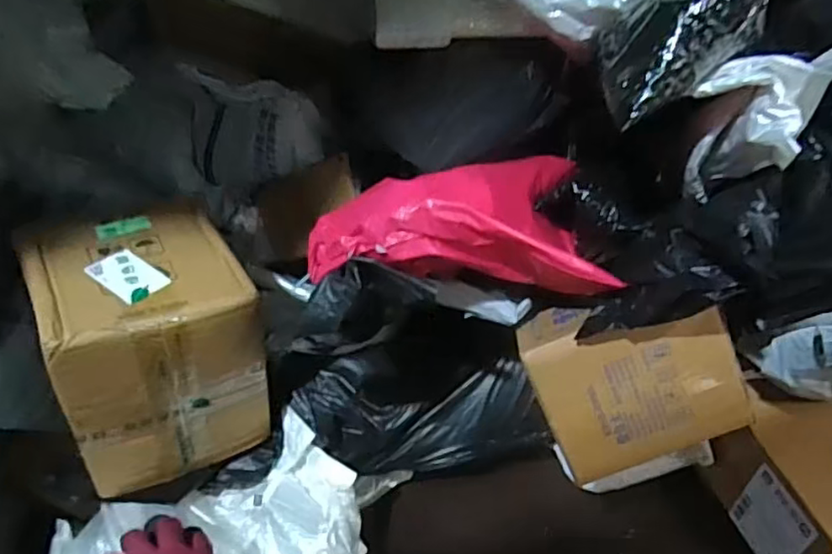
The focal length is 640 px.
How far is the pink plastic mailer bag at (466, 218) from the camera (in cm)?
50.4
